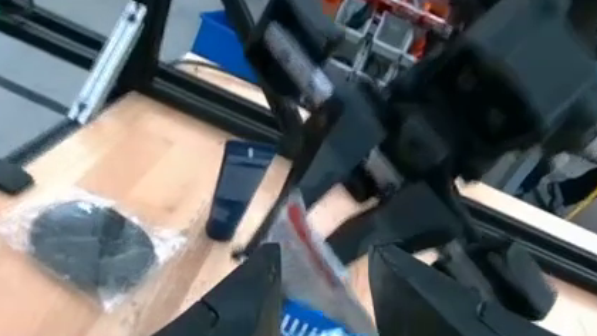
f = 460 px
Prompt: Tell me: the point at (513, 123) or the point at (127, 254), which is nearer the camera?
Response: point at (513, 123)

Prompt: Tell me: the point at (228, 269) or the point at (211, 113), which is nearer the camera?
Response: point at (228, 269)

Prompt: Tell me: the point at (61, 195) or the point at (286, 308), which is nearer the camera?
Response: point at (286, 308)

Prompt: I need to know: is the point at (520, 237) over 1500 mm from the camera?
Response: No

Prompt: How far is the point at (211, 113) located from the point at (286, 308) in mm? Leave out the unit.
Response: 325

